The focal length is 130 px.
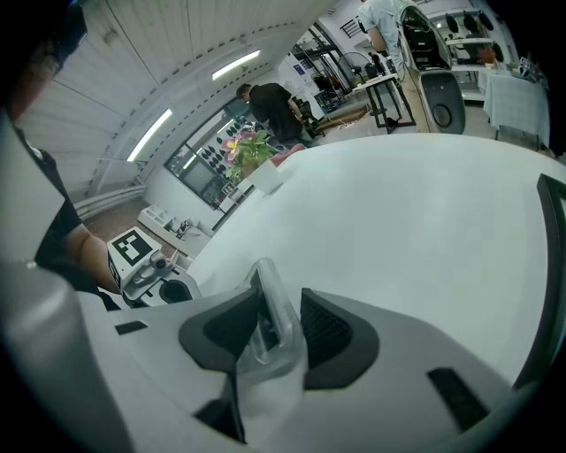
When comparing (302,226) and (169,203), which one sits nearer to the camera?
(302,226)

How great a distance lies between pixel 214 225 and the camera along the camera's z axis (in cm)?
421.6

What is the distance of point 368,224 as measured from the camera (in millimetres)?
115

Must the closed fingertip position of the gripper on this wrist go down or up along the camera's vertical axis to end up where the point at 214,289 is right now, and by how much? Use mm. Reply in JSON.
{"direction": "down", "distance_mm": 75}

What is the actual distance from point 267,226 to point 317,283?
5.75 inches

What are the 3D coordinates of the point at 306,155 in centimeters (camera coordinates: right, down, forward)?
(6.5, -19.5, 35.1)

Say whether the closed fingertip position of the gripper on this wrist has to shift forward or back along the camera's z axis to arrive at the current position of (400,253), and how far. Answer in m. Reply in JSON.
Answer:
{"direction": "back", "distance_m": 0.026}

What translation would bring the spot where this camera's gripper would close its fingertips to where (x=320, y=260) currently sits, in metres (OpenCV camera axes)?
(0.044, -0.017, 0.021)

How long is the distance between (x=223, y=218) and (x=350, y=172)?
4.526 meters

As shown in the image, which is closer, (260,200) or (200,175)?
(260,200)

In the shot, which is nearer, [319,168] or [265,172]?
[319,168]

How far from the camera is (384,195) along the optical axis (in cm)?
11.9

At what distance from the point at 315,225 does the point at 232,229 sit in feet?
0.893

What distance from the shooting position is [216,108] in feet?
9.947

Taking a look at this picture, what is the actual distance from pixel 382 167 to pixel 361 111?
3.994 m

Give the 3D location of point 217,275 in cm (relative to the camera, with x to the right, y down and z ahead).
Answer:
(-13.7, 10.8, 25.2)

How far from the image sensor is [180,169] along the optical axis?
3306 mm

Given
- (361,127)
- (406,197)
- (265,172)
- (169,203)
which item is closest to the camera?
(406,197)

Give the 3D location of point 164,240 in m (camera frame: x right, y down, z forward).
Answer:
(-2.878, 0.396, 2.596)

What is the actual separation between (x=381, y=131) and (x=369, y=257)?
2574mm

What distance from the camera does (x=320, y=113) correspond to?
371.0 cm

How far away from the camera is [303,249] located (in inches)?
5.94

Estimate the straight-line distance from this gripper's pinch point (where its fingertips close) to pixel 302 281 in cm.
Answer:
3.2

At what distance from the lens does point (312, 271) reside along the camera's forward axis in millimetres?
126

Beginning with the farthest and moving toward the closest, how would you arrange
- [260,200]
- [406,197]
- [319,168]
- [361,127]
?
[361,127] > [260,200] > [319,168] > [406,197]

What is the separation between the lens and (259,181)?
302 millimetres

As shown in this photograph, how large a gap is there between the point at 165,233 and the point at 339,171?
12.581 ft
